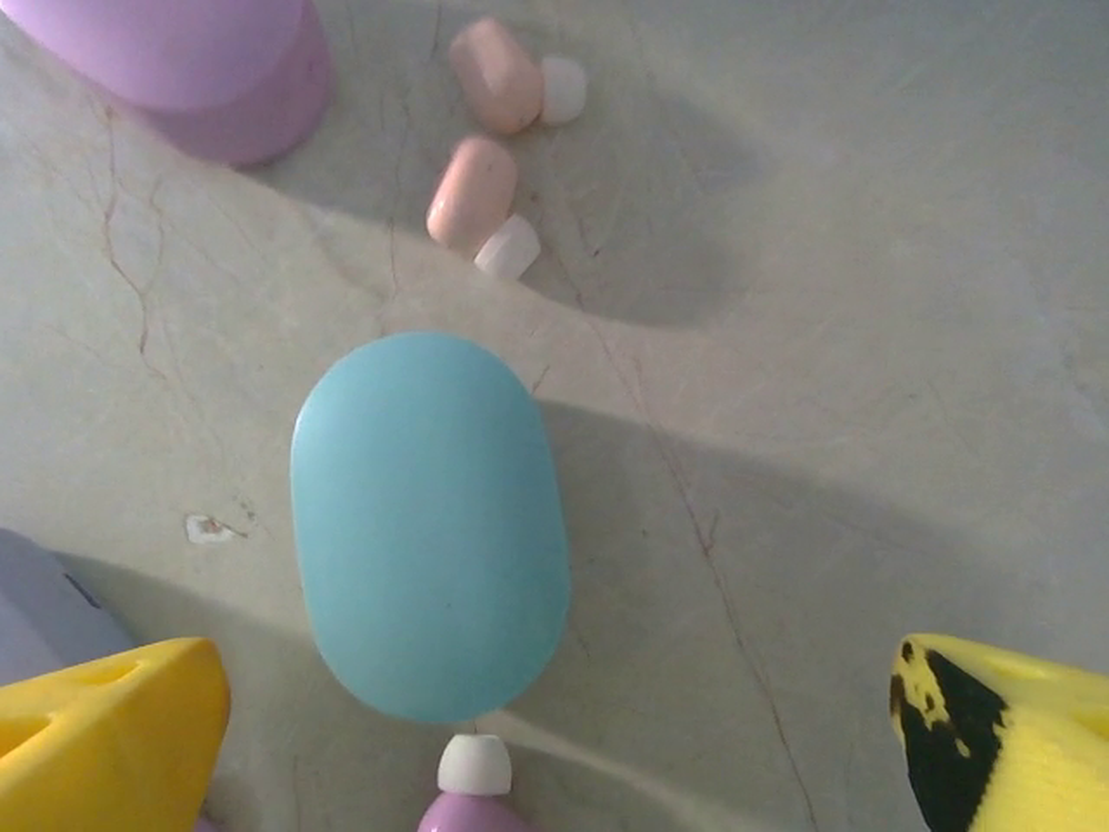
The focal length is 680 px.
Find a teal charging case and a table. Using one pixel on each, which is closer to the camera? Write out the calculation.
Teal charging case: pixel (428, 519), depth ≈ 9.4 cm
Table: pixel (849, 262), depth ≈ 13.4 cm
Depths: 9.4 < 13.4
Closer: teal charging case
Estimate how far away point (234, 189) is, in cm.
13.6
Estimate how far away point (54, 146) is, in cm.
13.7
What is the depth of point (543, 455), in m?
0.106
